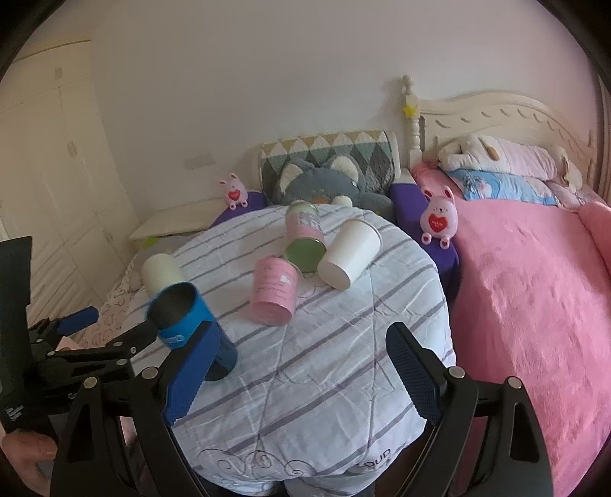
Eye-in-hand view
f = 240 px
Input: Check whether point x=178, y=258 lies at a greater depth than the grey cat pillow at x=328, y=180. Return a boolean.
Output: False
Input: Check if point x=366, y=439 is closer to camera than point x=173, y=139. Return a boolean.
Output: True
Input: Point x=201, y=171 — depth? Don't use digits.
Output: One thousand four hundred thirty-four millimetres
Input: Estimate the distance that separates point x=178, y=258 and the grey cat pillow at x=328, y=180. Don't use digits.
Output: Seven hundred ten millimetres
